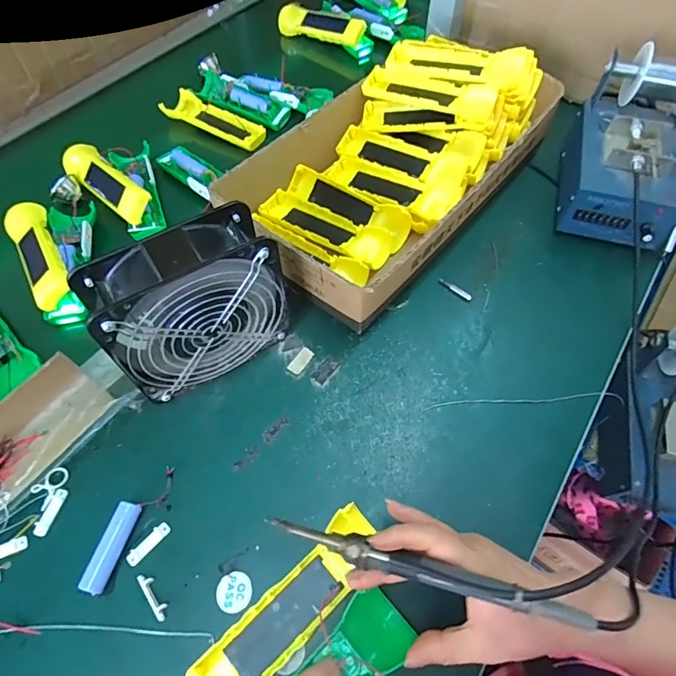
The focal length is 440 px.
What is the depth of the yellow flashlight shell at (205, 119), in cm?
66.3
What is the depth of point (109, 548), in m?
0.346
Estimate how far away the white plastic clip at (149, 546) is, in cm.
36.0
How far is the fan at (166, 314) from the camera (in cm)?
39.3
